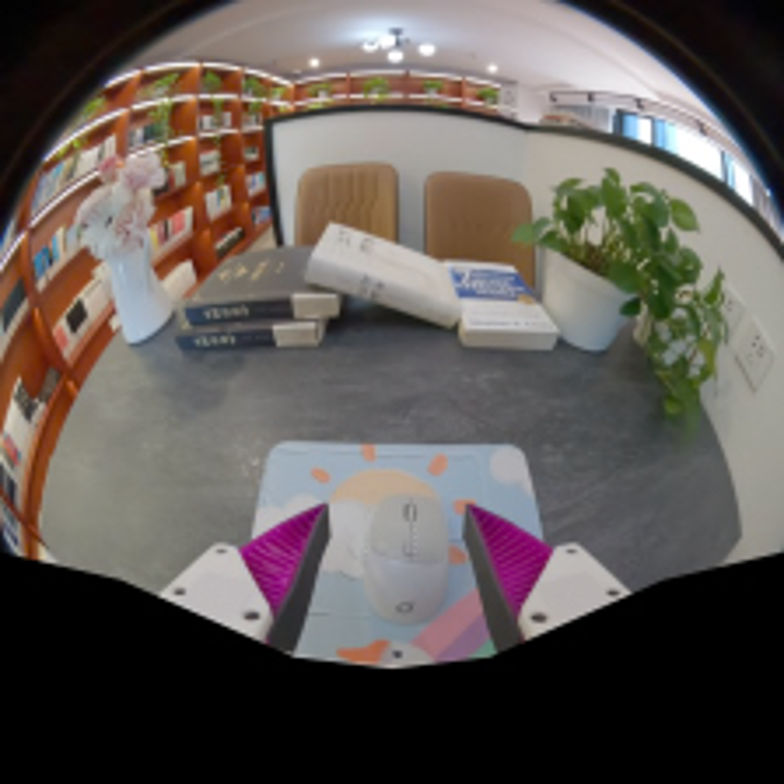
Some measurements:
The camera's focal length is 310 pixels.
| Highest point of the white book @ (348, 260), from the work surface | 4.2 inches. |
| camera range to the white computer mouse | 7.9 inches. |
